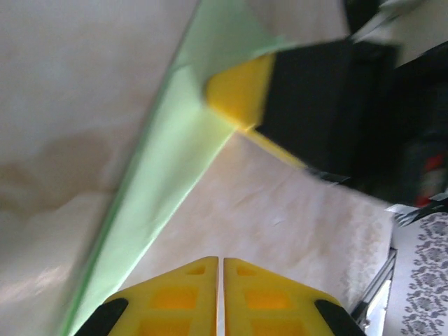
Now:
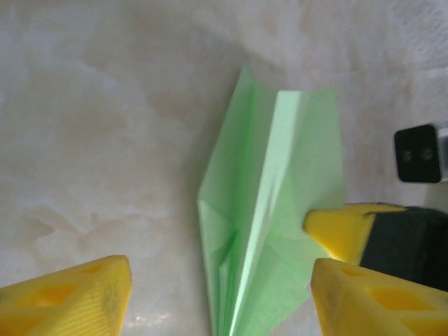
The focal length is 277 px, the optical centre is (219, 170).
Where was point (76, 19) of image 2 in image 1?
out of view
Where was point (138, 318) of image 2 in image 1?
out of view
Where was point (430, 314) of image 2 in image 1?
on the gripper
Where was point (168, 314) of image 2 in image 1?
out of view
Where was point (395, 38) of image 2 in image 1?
out of view
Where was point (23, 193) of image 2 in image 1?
out of view
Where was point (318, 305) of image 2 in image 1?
on the gripper
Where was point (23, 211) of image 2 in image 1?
out of view
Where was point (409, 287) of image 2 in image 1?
on the gripper
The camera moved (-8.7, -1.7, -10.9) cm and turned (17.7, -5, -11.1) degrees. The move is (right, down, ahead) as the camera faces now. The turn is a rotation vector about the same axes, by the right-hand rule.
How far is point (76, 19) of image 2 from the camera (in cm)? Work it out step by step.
In image 1: out of view, so can't triangulate
Depth by eye ~ 12.3 cm
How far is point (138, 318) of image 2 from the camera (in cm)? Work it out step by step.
In image 1: out of view, so can't triangulate
Depth by eye ~ 15.1 cm
